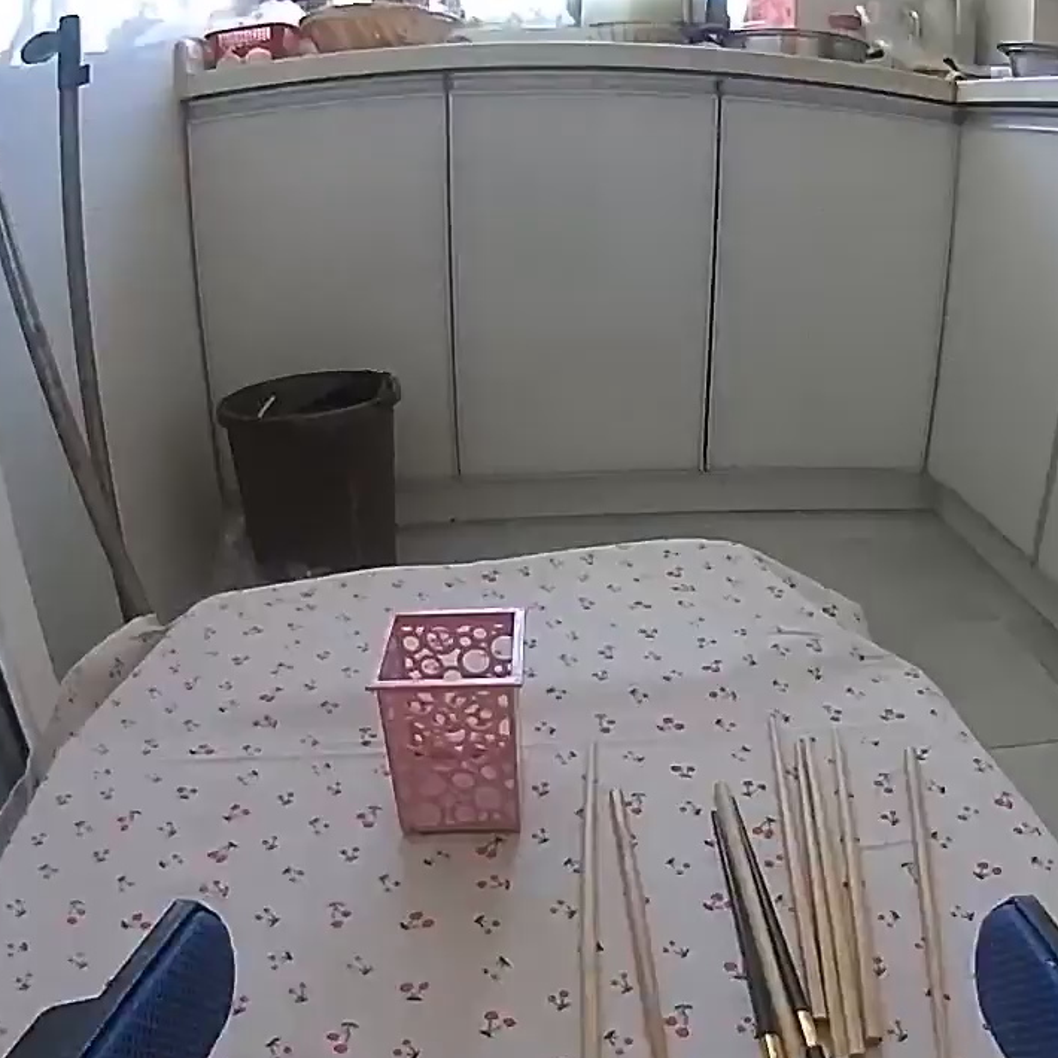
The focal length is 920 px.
### How long is the pink basket please? I need it in m. A rough figure will do.
Approximately 0.12 metres

### which is nearer, the long pale chopstick at x=629, y=869 or the dark bin
The long pale chopstick

### What gripper opening do I need for the pink basket? I need it in m. A rough figure will do.
Approximately 0.07 metres

